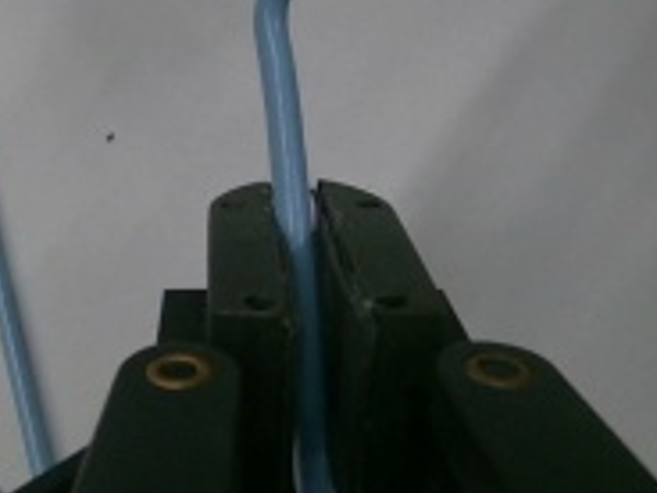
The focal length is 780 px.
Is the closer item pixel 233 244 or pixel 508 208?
pixel 233 244

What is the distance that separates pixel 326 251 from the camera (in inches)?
3.66

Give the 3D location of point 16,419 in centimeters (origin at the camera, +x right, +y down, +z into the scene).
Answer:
(-6.4, 3.6, 15.3)

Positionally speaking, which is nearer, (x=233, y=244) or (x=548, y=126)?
(x=233, y=244)

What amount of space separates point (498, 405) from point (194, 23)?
0.13 meters

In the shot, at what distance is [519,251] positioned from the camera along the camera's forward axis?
0.526 feet

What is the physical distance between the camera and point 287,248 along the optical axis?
0.09 meters

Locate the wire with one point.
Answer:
(280, 80)

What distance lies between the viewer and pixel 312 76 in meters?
0.17

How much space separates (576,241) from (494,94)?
0.115 feet

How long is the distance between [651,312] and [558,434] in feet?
0.32

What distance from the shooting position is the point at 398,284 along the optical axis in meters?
0.08

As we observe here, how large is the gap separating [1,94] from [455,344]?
13.8 centimetres

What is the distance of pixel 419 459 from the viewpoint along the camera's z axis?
0.272 feet

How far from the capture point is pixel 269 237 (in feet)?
0.31

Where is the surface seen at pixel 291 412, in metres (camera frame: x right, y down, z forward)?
(-0.004, 0.017, 0.080)

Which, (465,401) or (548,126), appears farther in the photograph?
(548,126)

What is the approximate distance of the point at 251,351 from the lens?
0.258 feet
